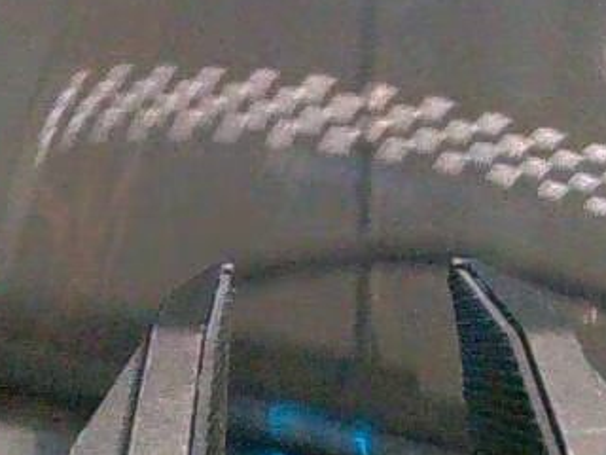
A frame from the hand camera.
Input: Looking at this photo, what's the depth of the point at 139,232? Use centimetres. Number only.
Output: 31.5
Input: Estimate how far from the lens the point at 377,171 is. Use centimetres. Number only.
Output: 29.6
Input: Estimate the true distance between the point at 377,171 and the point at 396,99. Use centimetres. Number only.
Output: 2.8
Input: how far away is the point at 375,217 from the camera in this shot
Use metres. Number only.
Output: 0.298
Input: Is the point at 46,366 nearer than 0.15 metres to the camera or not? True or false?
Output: false
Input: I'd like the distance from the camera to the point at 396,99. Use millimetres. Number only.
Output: 292
